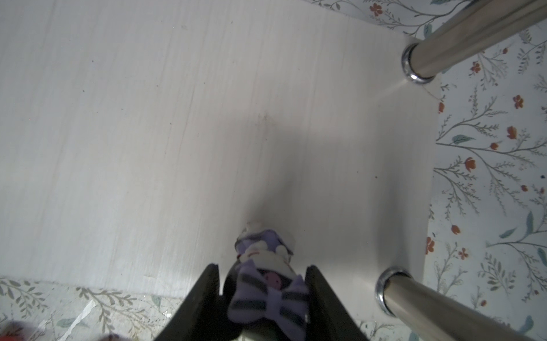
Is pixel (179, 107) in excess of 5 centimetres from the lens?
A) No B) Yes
B
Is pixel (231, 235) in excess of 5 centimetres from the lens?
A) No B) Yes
B
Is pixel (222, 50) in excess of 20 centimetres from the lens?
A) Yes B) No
B
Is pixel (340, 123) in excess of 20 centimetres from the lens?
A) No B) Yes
A
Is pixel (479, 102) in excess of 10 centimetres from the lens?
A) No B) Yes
B
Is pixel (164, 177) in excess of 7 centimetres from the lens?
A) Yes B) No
A
